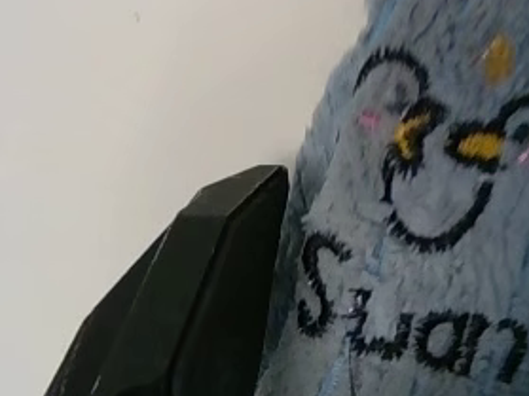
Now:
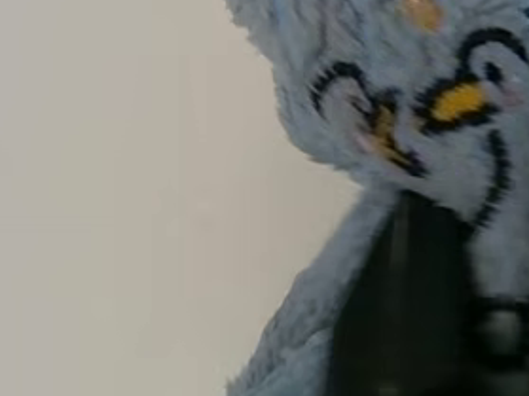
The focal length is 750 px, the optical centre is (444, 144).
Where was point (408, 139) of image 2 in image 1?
moved
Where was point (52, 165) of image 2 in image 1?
out of view
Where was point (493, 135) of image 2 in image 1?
moved
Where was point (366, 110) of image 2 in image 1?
moved
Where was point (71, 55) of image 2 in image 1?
out of view
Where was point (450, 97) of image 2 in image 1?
moved
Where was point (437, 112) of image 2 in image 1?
moved
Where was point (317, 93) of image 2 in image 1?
moved
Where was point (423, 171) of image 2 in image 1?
moved
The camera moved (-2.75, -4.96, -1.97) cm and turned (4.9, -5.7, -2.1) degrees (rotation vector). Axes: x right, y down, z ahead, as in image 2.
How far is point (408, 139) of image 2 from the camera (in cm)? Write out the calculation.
Same point in image 1: it moved, so can't triangulate
Depth ≈ 10.7 cm
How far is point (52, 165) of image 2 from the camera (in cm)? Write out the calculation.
Same point in image 1: out of view, so can't triangulate
Depth ≈ 16.5 cm
